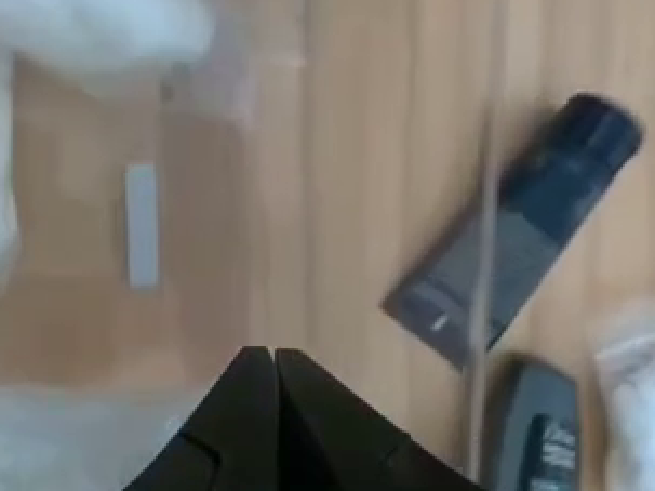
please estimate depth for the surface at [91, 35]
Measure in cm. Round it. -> About 14 cm.
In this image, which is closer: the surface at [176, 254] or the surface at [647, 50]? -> The surface at [176, 254].
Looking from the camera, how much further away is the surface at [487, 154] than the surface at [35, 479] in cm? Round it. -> About 6 cm.
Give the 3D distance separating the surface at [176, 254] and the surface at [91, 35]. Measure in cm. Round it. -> About 9 cm.
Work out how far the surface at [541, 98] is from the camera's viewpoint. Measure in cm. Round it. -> About 28 cm.
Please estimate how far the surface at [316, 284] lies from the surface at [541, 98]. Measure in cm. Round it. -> About 11 cm.
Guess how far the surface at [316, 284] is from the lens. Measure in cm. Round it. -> About 25 cm.
